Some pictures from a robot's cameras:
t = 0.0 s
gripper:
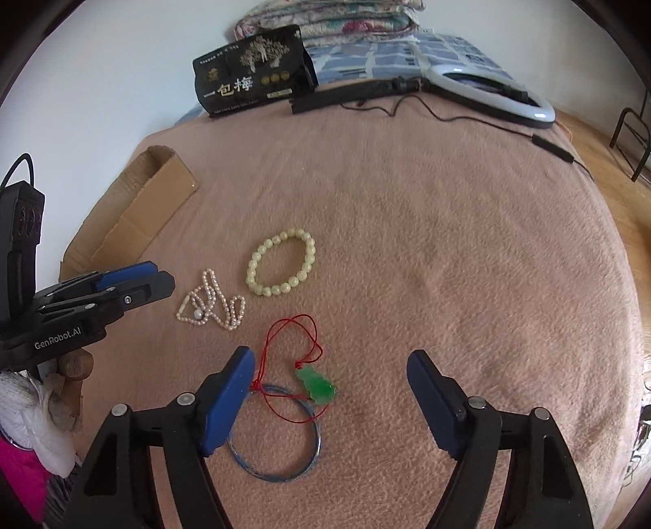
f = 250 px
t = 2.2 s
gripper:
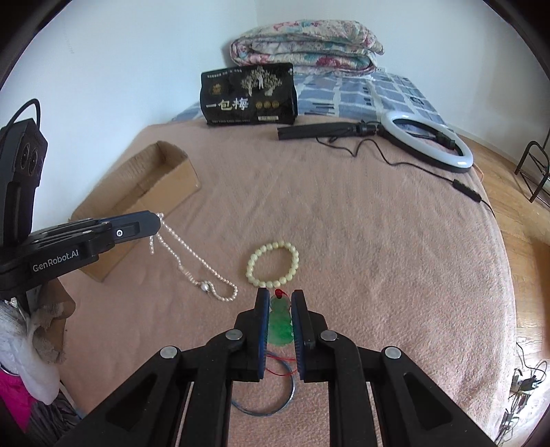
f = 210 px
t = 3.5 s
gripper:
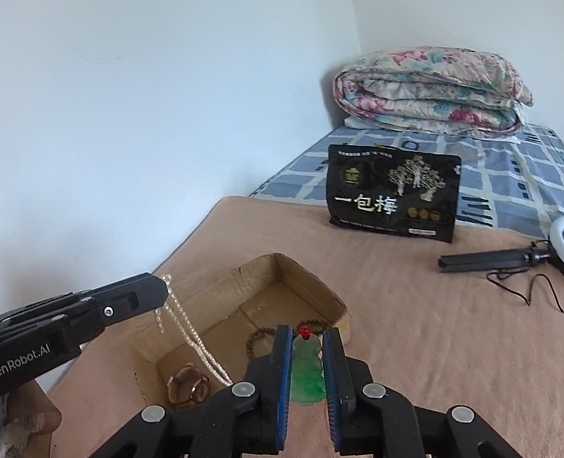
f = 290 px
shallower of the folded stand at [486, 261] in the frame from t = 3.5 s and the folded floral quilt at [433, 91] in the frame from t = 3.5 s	folded stand
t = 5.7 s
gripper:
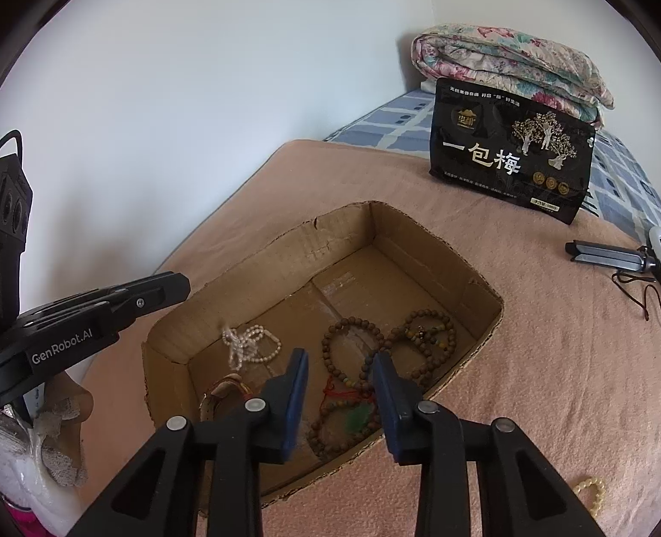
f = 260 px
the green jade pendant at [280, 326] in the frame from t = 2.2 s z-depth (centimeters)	12
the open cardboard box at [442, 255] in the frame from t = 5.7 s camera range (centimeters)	20
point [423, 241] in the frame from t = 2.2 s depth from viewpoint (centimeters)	23
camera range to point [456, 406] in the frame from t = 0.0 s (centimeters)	7
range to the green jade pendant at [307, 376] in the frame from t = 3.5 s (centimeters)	11
